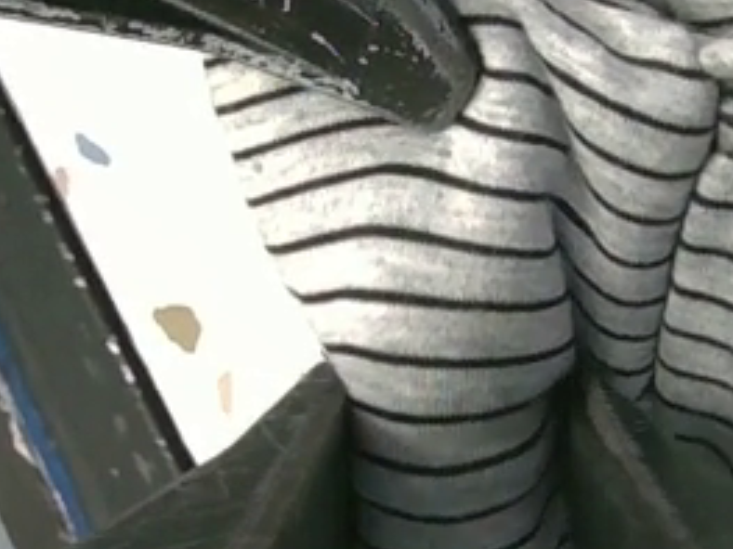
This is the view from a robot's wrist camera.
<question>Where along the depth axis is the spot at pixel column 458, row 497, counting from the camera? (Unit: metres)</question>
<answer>Looks like 0.130 m.</answer>
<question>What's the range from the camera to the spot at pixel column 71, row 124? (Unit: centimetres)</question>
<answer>26.3 cm, roughly.</answer>
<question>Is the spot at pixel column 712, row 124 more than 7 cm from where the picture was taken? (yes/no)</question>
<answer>Yes.</answer>
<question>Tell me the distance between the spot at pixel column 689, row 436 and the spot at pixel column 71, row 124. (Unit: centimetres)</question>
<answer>Looks like 18.1 cm.</answer>
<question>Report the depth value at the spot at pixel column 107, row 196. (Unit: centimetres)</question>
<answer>Around 25.9 cm.</answer>
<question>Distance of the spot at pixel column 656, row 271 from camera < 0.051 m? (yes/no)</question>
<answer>No.</answer>
